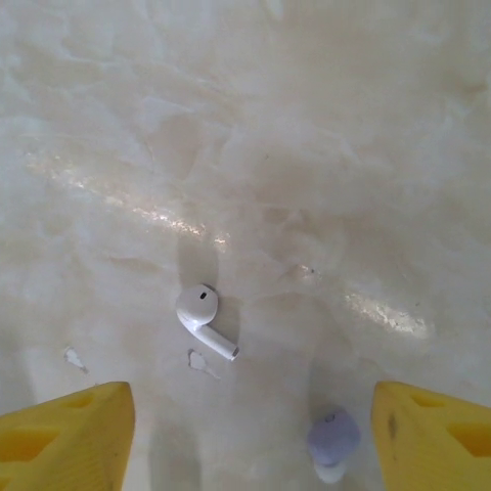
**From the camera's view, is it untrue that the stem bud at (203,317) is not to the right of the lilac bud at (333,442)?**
no

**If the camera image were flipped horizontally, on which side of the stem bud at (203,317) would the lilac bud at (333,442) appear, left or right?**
left

